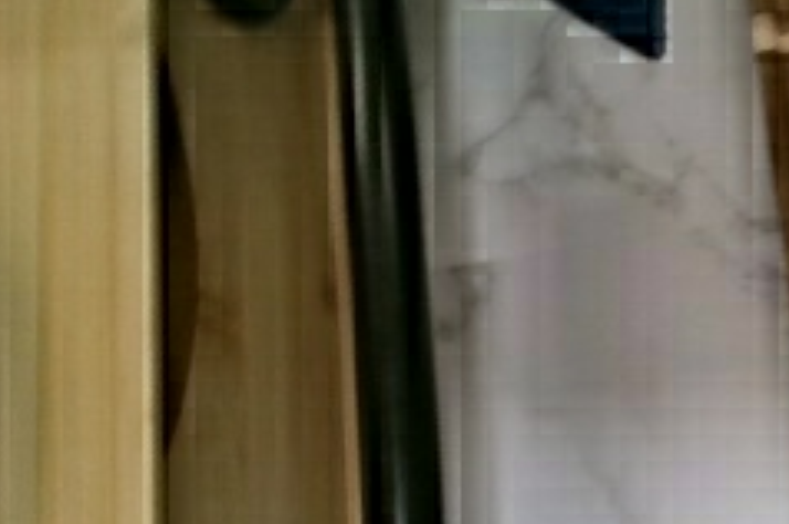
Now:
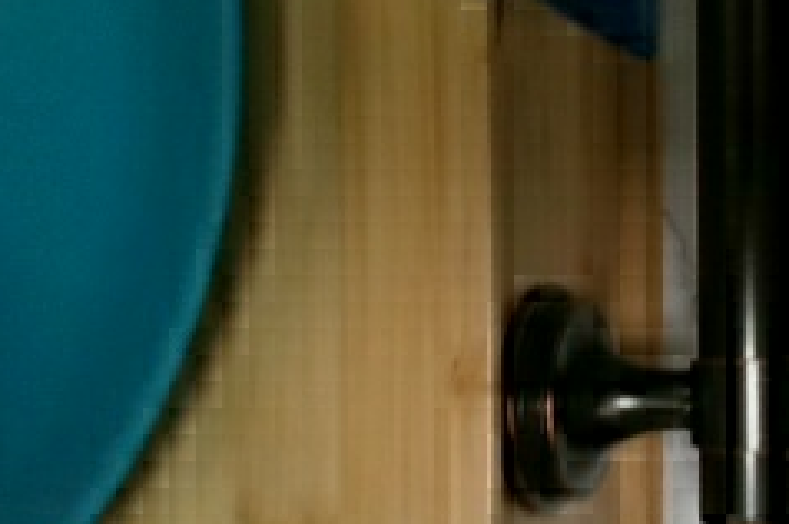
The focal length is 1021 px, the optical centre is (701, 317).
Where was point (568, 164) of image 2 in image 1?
[273, 478]
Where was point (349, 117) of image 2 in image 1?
[47, 473]
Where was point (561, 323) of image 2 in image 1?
out of view
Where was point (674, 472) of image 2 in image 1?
out of view
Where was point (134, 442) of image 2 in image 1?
out of view
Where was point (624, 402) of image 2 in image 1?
out of view
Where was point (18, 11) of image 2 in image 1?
out of view
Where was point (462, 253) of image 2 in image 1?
out of view
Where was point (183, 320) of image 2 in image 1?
out of view
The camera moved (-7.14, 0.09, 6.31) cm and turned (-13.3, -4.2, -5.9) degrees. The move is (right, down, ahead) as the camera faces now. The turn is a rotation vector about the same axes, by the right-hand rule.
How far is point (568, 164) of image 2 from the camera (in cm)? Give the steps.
Match in image 1: (273, 478)
Lens distortion: small
Corrected for the turn = (273, 478) rotated by (13.3, 4.2, 5.9) degrees = (359, 199)
Parallax in x = 359 − 568 = -209 px
Pixels from centre = 359 − 701 = -342 px
Depth = (focal length × move right − pixels from centre × move ahead) ÷ parallax = (1021 × (-7.14) − (-342) × 6.31) ÷ (-209) = (-7289.94 − (-2158.02)) ÷ (-209) = -5131.92 ÷ (-209) = 24.6 cm
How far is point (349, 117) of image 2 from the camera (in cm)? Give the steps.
Match in image 1: (47, 473)
Lens distortion: small
Corrected for the turn = (47, 473) rotated by (13.3, 4.2, 5.9) degrees = (149, 172)
Parallax in x = 149 − 349 = -200 px
Pixels from centre = 149 − 701 = -552 px
Depth = (focal length × move right − pixels from centre × move ahead) ÷ parallax = (1021 × (-7.14) − (-552) × 6.31) ÷ (-200) = (-7289.94 − (-3483.12)) ÷ (-200) = -3806.82 ÷ (-200) = 19.0 cm
